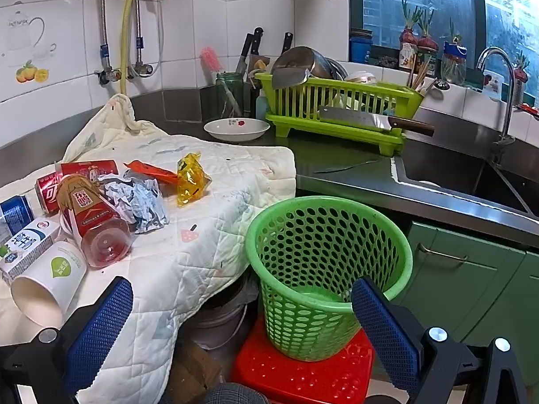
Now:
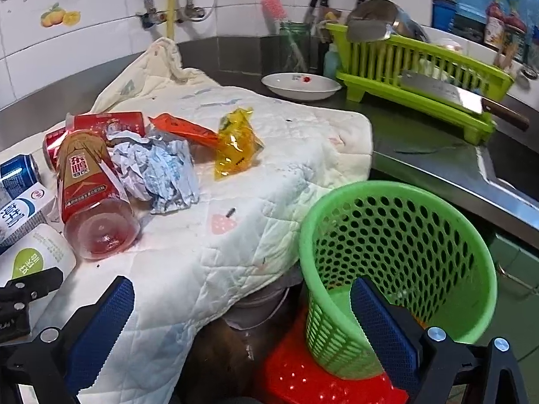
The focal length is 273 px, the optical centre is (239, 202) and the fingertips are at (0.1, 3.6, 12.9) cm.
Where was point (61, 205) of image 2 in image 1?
[77, 227]
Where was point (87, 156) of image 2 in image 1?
[87, 192]
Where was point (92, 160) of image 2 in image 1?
[93, 194]
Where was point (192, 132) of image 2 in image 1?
[159, 173]
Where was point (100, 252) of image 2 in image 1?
[104, 261]
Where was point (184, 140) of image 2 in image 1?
[154, 179]
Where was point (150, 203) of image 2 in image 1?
[135, 225]
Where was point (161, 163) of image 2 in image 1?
[142, 195]
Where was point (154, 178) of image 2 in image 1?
[139, 205]
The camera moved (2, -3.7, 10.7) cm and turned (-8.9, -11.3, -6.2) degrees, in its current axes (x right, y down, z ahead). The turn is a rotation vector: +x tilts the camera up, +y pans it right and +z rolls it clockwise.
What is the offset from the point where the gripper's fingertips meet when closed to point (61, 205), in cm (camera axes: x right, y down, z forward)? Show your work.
In image 1: (77, 227)
Lens distortion: large, but it has little effect on this depth
Without the rotation = (77, 227) rotated by (8.9, 11.3, 6.2) degrees = (143, 171)
Shift in x = 143 - 61 = 82 px
Pixels from centre = 143 - 239 = -96 px
Depth = (focal length * move right - pixels from centre * move ahead) / shift = (273 * 2 - (-96) * 10.7) / 82 = (546 - (-1027.2)) / 82 = 1573.2 / 82 = 19.2 cm
Right of the camera: about -14.8 cm
Down from the camera: about 0.3 cm
Offset = (right, down, depth) - fingertips = (-14.8, 0.3, 19.2) - (0.1, 3.6, 12.9) = (-14.9, -3.3, 6.3) cm
Between the fingers? no
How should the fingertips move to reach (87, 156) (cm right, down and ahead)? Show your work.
In image 1: (87, 192)
Lens distortion: large, but it has little effect on this depth
Without the rotation = (87, 192) rotated by (8.9, 11.3, 6.2) degrees = (153, 139)
Shift in x = 153 - 87 = 66 px
Pixels from centre = 153 - 239 = -86 px
Depth = (focal length * move right - pixels from centre * move ahead) / shift = (273 * 2 - (-86) * 10.7) / 66 = (546 - (-920.2)) / 66 = 1466.2 / 66 = 22.2 cm
Right of the camera: about -14.1 cm
Down from the camera: about -4.3 cm
Offset = (right, down, depth) - fingertips = (-14.1, -4.3, 22.2) - (0.1, 3.6, 12.9) = (-14.2, -7.9, 9.3) cm
Between the fingers? no
